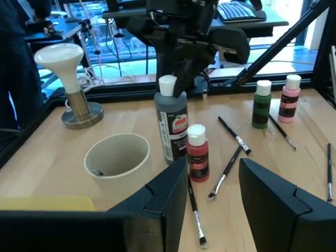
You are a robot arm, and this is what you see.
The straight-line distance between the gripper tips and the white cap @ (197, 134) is 21.6 cm.
